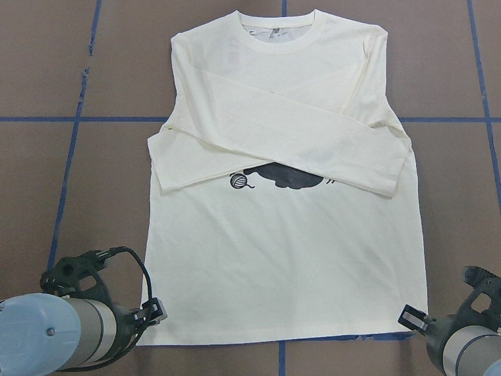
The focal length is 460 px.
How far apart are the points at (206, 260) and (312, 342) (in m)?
0.23
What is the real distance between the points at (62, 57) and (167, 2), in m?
0.25
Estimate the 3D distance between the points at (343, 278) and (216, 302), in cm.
21.9
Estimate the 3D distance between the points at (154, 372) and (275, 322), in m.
0.21
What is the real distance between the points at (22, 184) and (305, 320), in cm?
57.4
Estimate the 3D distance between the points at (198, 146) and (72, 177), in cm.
23.7
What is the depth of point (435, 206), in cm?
84.1
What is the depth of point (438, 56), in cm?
95.9
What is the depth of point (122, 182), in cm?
85.3
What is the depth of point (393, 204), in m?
0.83
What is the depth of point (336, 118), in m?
0.89
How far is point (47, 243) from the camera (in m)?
0.81
